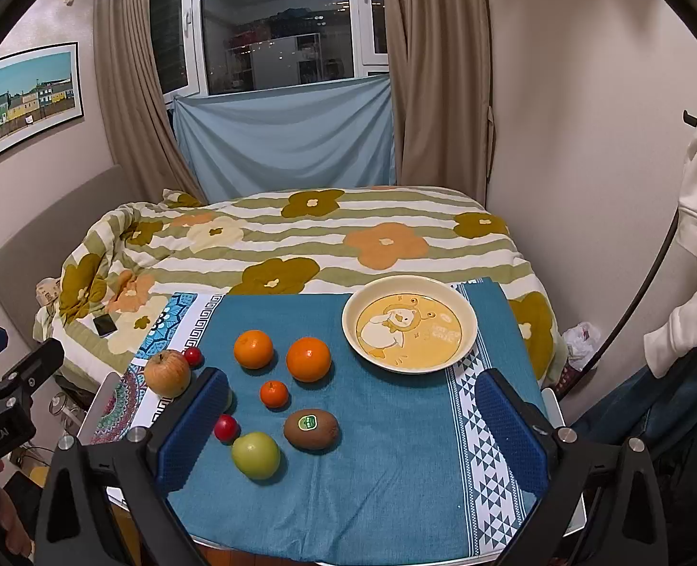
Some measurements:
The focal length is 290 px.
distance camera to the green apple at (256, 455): 0.255 m
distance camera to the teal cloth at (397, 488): 0.256 m
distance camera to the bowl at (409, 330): 0.436 m
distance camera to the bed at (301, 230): 1.113 m
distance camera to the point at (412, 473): 0.269 m
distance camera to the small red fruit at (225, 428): 0.301 m
